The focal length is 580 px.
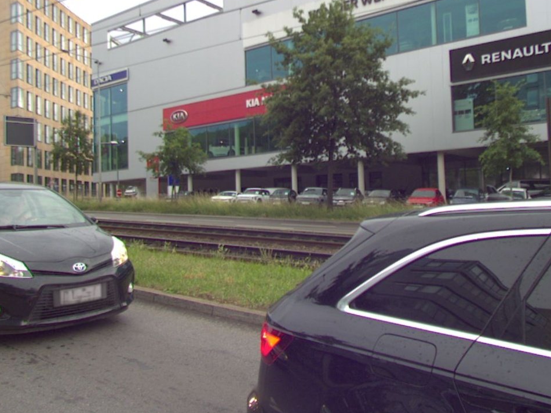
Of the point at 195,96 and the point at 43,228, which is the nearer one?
the point at 43,228

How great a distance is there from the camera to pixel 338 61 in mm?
30358

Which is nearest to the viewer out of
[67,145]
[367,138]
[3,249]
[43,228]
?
[3,249]

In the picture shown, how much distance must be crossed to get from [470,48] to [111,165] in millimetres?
38330

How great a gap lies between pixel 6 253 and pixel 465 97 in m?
42.9

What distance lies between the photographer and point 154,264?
964cm

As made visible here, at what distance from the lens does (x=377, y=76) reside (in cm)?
2866

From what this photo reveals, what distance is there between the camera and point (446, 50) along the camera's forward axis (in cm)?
3595

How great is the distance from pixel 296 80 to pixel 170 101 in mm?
26820

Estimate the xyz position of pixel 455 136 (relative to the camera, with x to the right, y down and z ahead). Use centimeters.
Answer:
(1127, -425, 3580)

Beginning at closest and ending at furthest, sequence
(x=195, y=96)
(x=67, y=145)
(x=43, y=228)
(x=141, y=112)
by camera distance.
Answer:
(x=43, y=228) < (x=67, y=145) < (x=195, y=96) < (x=141, y=112)

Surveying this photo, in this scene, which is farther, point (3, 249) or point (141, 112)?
point (141, 112)

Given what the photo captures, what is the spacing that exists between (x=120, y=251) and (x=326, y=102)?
22.4 metres

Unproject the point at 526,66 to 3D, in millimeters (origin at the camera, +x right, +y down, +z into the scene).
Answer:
(14545, -7912, 32915)

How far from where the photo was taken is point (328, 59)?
26134mm

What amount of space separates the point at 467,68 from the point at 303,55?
1123 centimetres

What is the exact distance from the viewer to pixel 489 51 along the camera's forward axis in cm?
3410

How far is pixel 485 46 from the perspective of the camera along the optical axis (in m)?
34.3

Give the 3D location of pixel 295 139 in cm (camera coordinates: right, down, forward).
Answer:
(101, -329, 2883)

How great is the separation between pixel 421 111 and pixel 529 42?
25.0 feet

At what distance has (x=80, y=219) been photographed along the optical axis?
665 cm

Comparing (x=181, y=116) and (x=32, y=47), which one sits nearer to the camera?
(x=181, y=116)

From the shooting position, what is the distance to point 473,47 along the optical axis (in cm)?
3477
